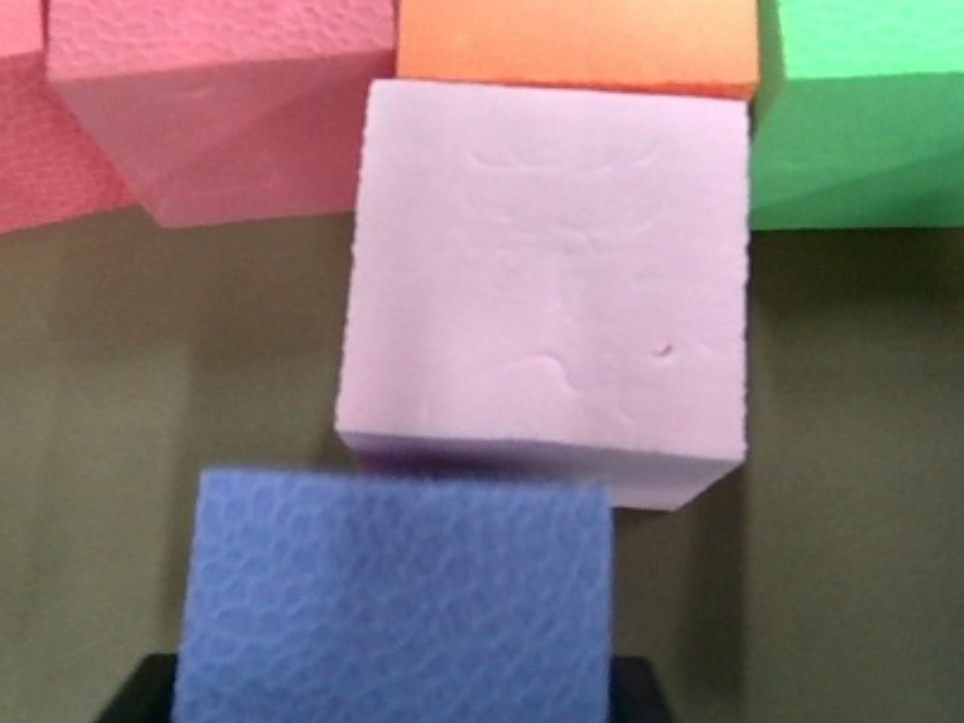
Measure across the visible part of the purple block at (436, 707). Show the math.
True size ≈ 6.0 cm
Opposite edges: (176, 694), (606, 716)
Apparent size = √((606 - 176)² + (716 - 694)²) = 431 px
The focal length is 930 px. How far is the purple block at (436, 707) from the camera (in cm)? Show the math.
Distance from the camera = focal length · true size / apparent size = 930 · 6.0 / 431 = 12.9 cm
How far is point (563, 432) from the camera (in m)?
0.14
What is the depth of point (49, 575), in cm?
19.4
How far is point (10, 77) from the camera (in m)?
0.16
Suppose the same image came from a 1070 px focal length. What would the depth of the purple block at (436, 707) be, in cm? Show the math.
Distance from the camera = focal length · true size / apparent size = 1070 · 6.0 / 431 = 14.9 cm
